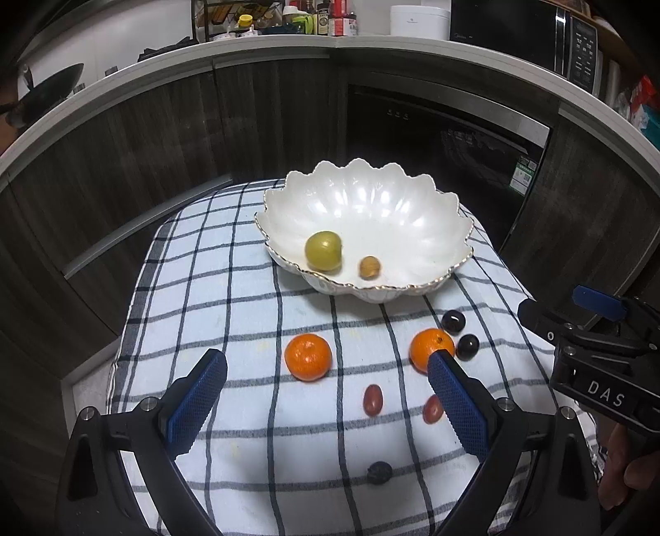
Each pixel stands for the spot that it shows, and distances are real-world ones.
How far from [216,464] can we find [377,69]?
0.86 meters

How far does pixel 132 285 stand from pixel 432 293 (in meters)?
0.78

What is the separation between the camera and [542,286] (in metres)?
0.45

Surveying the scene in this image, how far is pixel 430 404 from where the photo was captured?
0.20 m

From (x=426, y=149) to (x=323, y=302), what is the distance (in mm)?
526

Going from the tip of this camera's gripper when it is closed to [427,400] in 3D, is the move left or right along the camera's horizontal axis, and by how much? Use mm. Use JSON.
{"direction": "right", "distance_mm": 95}

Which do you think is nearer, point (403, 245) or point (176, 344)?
point (176, 344)

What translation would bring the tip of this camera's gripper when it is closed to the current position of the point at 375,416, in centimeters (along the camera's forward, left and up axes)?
(7.6, -4.5, -8.9)

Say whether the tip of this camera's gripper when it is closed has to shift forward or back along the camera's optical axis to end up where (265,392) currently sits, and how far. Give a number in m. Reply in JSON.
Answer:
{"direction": "forward", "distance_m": 0.092}

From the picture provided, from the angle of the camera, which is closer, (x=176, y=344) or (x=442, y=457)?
(x=442, y=457)

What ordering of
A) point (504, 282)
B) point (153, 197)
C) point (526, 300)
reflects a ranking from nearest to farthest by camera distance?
point (526, 300) → point (504, 282) → point (153, 197)

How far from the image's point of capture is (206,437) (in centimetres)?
18.5

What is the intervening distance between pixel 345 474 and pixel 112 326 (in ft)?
2.81

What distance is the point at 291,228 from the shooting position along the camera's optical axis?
1.161ft

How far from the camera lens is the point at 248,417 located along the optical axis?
204mm

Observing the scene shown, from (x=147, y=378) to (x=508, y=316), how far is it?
44.5 cm

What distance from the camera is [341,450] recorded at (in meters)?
0.18

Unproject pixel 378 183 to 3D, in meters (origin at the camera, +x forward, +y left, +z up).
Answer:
(0.404, -0.089, 0.167)

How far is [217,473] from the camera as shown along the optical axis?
0.535 ft

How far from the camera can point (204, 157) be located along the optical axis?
0.55m

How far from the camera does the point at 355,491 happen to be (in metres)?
0.16

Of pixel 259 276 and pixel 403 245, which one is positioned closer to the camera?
pixel 259 276

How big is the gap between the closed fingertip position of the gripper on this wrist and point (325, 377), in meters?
0.12

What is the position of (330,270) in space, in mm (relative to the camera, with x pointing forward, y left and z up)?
(314, -5, 13)

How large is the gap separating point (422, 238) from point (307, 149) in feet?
1.88

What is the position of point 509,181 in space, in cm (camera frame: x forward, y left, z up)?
(42.2, -40.5, 22.1)

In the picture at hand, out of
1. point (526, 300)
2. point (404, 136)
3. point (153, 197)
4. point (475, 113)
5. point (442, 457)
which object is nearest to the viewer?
point (526, 300)
